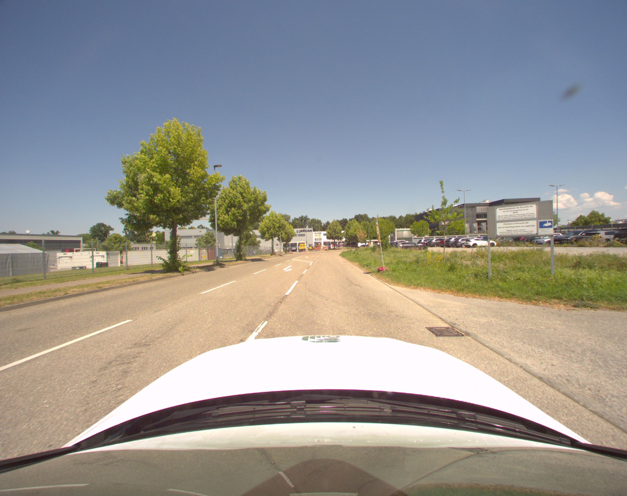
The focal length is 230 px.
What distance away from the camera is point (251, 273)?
14.2 meters

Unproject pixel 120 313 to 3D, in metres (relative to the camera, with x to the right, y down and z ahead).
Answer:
(-4.78, 1.59, 5.67)

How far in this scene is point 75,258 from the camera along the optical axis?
4182 centimetres

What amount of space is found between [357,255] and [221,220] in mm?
16235

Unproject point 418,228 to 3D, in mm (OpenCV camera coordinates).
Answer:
(34356, -6028, 79788)

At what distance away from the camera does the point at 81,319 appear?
201 inches

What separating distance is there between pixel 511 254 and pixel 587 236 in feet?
73.0

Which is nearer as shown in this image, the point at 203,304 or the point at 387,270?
the point at 203,304

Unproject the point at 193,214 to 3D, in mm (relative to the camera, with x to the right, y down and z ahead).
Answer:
(-8045, -2012, 15141)

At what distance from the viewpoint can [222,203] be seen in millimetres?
22698

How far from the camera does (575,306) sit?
16.5 feet

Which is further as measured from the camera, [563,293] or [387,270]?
[387,270]

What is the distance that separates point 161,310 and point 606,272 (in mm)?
11265

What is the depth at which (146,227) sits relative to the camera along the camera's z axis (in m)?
14.1

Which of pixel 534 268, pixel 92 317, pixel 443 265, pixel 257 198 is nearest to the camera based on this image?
pixel 92 317

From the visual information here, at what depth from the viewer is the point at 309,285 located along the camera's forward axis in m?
9.35

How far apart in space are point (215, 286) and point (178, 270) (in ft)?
17.8

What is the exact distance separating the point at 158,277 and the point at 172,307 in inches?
269

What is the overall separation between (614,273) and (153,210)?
17.1m

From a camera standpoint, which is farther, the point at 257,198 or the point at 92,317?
the point at 257,198

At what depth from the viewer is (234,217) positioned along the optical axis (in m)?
22.8

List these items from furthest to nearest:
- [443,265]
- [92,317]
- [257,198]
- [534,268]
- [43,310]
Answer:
1. [257,198]
2. [443,265]
3. [534,268]
4. [43,310]
5. [92,317]

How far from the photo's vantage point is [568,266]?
23.4 feet
